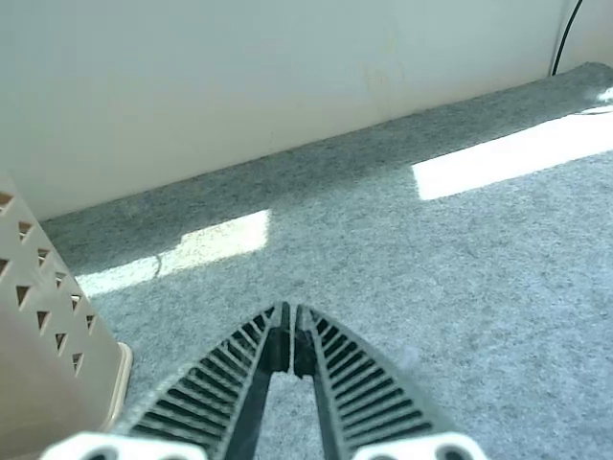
[request] depth of pixel (140,59)
Answer in a sentence.
[reply] Judging by eye, pixel (140,59) is 0.385 m from the camera.
[request] From the viewpoint of this shot, is pixel (229,110) under 0.72 m away? Answer yes or no.
[reply] yes
[request] How far do you reckon pixel (229,110) is from pixel (306,113)? Answer in a sentence.
[reply] Taking depth into account, pixel (229,110) and pixel (306,113) are 0.082 m apart.
[request] Distance, pixel (374,251) to pixel (539,19)? Answer in a sentence.
[reply] As the crow flies, pixel (374,251) to pixel (539,19) is 0.356 m.
[request] Report the depth value at pixel (539,19). Answer in a sentence.
[reply] Measured from the camera, pixel (539,19) is 0.475 m away.
[request] Would you say pixel (283,324) or pixel (375,381) is farther from the camera? Answer in a sentence.
[reply] Of the pair pixel (283,324) and pixel (375,381), the one farther out is pixel (283,324).
[request] Tell me the distance from the viewpoint to pixel (374,251). Answer in a sentence.
[reply] The camera's distance to pixel (374,251) comes out to 0.316 m.
[request] What depth would a depth sensor at the camera report for pixel (306,113)? Answer in a sentence.
[reply] Pixel (306,113) is at a depth of 0.460 m.
